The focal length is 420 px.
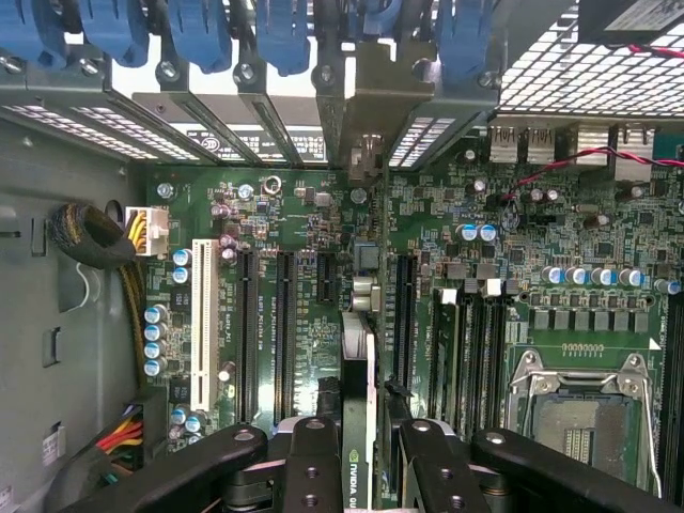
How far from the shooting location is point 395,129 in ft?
0.437

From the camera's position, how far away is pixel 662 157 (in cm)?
20.9

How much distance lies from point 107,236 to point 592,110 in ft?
0.679

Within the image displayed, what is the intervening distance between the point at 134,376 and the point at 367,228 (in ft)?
0.479

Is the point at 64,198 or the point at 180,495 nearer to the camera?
the point at 180,495

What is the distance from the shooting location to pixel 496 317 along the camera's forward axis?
0.218 metres

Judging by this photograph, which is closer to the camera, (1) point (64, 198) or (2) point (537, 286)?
(1) point (64, 198)

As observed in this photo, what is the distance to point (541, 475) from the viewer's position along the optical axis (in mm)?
84

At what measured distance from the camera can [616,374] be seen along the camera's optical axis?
0.721 feet

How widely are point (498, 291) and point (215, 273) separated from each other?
140mm

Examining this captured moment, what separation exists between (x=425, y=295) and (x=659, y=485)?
0.525ft

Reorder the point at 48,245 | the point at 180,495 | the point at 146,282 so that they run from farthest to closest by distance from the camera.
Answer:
1. the point at 146,282
2. the point at 48,245
3. the point at 180,495

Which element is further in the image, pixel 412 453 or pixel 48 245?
pixel 48 245

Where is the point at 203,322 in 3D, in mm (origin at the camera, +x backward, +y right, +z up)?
(-210, -69, -30)

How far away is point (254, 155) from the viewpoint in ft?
0.649

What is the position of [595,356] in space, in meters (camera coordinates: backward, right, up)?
(-0.220, 0.134, -0.050)

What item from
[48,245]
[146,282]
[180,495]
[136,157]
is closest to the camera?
[180,495]

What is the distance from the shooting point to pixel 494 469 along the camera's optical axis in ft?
0.306

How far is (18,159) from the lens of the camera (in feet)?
0.464

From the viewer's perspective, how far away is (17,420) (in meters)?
0.146

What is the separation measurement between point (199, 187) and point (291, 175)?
4.8cm

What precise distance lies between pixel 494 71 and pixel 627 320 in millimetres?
175

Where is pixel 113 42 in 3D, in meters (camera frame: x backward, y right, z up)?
(-0.097, -0.053, 0.051)
